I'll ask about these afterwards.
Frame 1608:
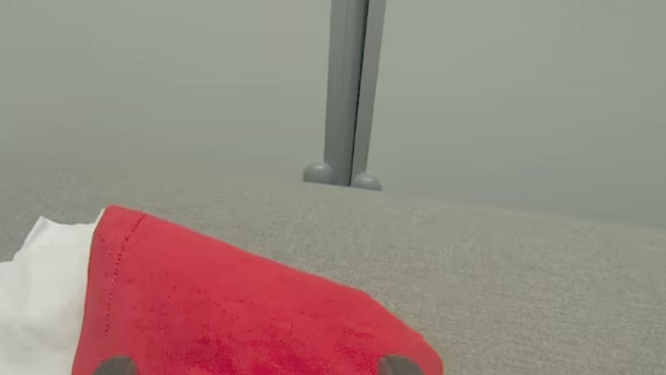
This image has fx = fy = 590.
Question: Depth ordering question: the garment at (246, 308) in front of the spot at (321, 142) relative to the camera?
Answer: yep

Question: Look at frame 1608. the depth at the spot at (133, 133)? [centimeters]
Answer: Its depth is about 84.4 centimetres.

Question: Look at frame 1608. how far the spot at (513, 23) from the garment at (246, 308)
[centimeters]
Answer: Roughly 53.6 centimetres in a straight line.

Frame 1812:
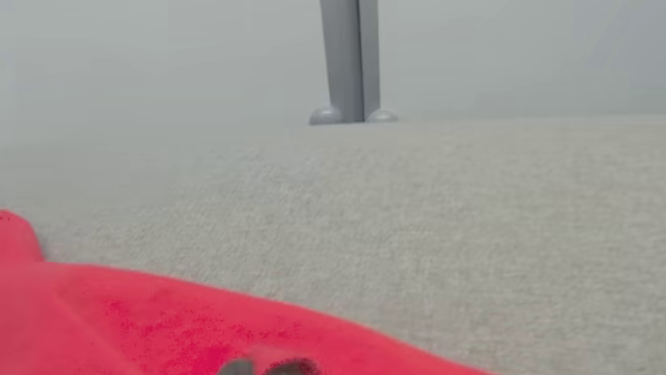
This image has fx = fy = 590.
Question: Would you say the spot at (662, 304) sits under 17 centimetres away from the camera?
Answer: nope

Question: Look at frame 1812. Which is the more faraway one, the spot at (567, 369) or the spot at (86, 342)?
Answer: The spot at (567, 369) is deeper.

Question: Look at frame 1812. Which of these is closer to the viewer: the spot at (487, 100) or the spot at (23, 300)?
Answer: Should be the spot at (23, 300).

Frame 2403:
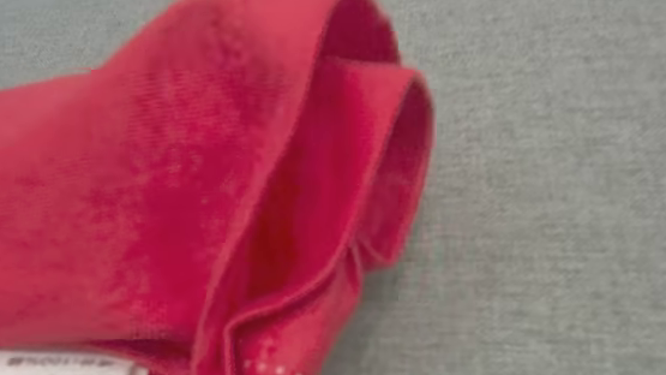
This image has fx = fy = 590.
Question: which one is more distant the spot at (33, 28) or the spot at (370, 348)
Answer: The spot at (33, 28) is further.

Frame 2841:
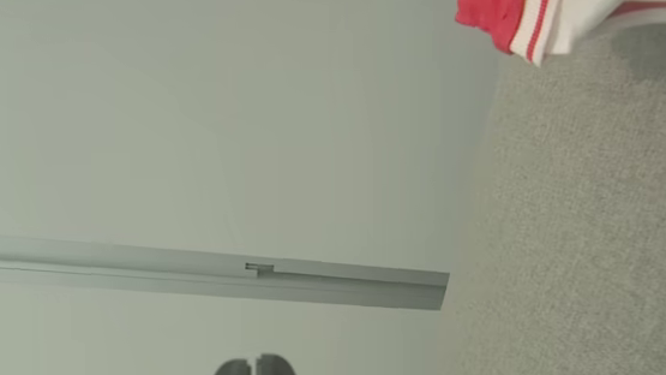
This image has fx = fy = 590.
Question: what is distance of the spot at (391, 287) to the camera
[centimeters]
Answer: Around 75.9 centimetres.

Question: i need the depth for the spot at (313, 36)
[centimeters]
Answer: The spot at (313, 36) sits about 66.3 centimetres away.

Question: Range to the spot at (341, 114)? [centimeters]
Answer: Roughly 68.5 centimetres from the viewpoint.

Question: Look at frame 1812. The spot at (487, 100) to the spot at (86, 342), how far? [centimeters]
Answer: Close to 56.7 centimetres.

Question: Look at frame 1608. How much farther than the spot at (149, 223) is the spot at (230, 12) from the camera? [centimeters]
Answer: Something like 49.0 centimetres.

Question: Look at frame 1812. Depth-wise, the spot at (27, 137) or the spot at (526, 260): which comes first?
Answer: It's the spot at (526, 260).

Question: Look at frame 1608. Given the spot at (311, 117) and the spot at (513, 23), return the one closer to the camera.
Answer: The spot at (513, 23), it seems.

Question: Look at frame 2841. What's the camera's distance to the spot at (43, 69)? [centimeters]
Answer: Somewhere near 63.3 centimetres.

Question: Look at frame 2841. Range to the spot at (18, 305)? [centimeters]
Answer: Around 69.3 centimetres.

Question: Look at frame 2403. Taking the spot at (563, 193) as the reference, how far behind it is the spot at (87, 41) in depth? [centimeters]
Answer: That's about 8.3 centimetres.

